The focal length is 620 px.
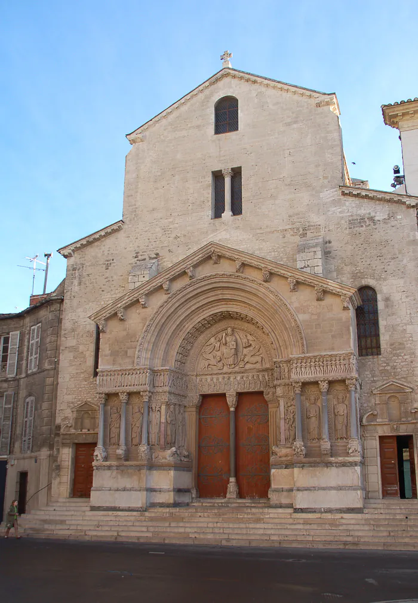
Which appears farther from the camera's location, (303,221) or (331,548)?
(303,221)

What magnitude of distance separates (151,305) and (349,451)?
7340 millimetres

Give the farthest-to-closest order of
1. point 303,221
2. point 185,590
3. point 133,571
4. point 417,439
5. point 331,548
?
point 303,221 → point 417,439 → point 331,548 → point 133,571 → point 185,590

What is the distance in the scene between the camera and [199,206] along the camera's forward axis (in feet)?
72.1

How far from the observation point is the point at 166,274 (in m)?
19.1

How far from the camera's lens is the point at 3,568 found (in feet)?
35.8

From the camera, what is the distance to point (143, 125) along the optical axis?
2384 centimetres

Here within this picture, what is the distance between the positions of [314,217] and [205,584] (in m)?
13.7

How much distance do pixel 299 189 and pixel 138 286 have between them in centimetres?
631

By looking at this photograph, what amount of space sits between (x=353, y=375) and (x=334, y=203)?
6.44 m

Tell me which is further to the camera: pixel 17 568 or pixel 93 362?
pixel 93 362

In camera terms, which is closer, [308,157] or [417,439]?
[417,439]

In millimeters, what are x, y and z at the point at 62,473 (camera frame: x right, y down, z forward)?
(-4907, 5770, 20734)

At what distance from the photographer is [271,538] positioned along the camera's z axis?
14297 millimetres

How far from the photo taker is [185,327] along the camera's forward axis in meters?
19.5

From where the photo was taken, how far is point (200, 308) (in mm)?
19453

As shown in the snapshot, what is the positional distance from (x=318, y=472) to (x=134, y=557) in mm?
5828

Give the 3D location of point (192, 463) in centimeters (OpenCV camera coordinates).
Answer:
(-51, 501, 1908)

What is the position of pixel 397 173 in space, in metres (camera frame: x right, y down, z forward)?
(7.79, -5.28, 25.44)

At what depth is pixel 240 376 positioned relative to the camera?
63.5ft

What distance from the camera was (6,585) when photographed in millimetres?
9164

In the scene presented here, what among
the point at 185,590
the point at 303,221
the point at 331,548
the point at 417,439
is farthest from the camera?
the point at 303,221

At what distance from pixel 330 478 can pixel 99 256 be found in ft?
38.6
